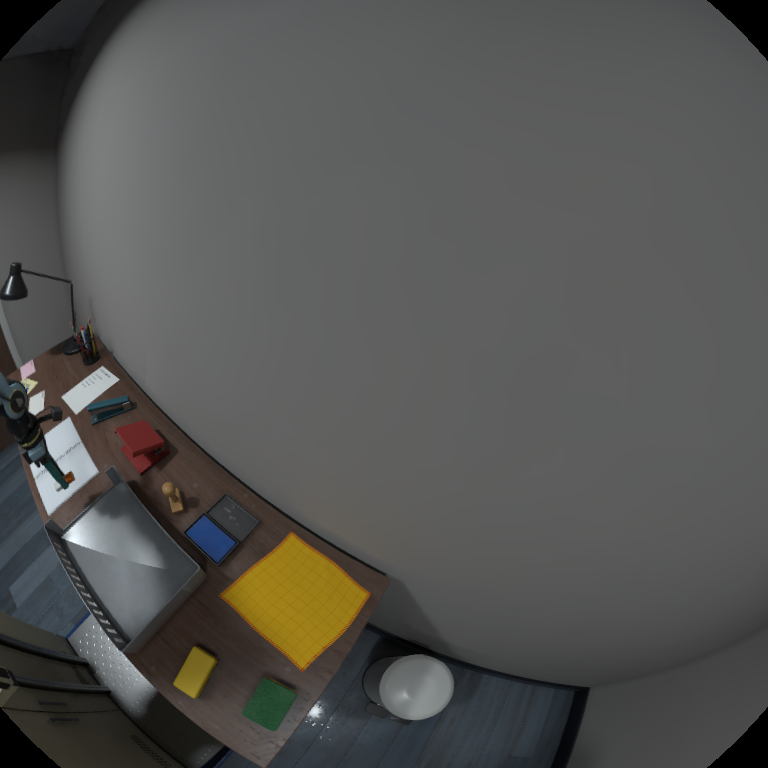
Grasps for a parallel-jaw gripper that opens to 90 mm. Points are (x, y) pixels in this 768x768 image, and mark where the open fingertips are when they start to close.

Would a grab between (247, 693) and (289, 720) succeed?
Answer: Yes

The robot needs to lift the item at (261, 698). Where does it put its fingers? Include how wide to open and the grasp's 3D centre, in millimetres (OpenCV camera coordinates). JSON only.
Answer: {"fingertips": [[249, 690], [293, 713]], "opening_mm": 85, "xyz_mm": [-194, 548, 282]}

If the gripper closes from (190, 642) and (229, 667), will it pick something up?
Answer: No

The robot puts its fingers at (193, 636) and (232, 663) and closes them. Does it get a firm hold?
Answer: No

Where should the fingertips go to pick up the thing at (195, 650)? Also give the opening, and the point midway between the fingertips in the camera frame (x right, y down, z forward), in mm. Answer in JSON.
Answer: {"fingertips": [[182, 662], [214, 683]], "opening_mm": 69, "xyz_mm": [-329, 511, 282]}

